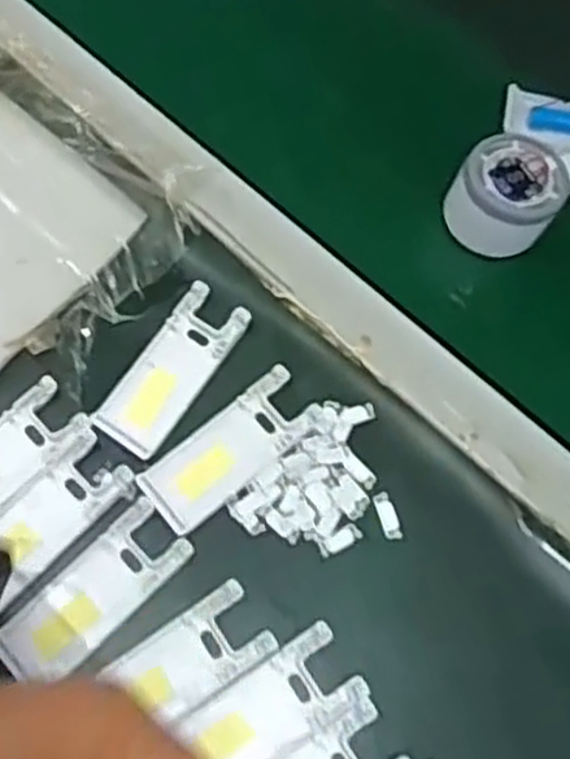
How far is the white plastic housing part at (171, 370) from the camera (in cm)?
49.9
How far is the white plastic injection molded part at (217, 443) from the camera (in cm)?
47.9
